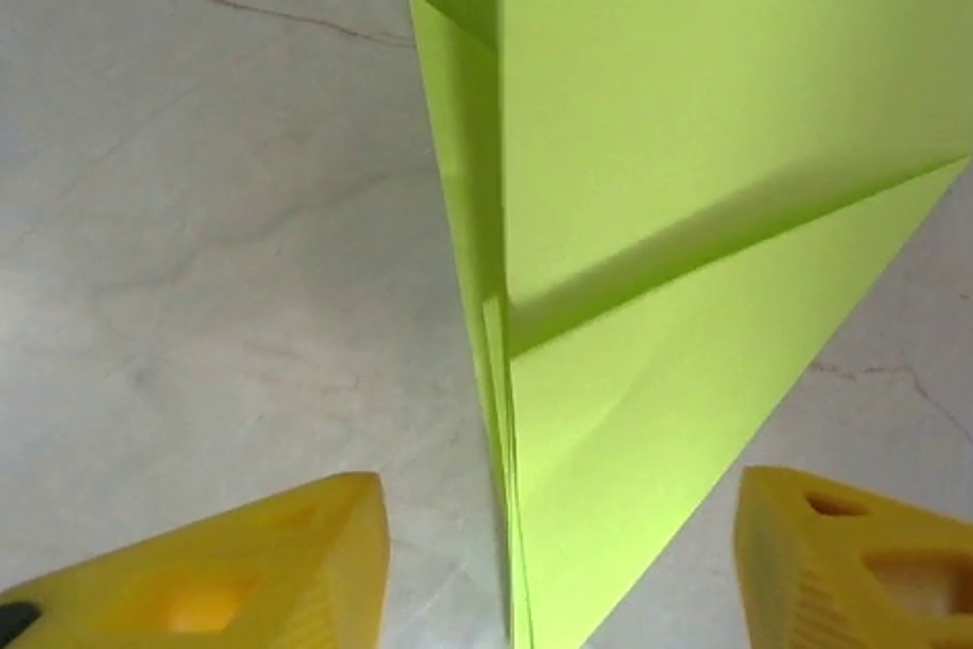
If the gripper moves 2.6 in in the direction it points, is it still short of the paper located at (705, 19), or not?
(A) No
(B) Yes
A
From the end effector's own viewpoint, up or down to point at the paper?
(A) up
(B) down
A
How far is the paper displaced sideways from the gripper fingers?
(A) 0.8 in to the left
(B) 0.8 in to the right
B
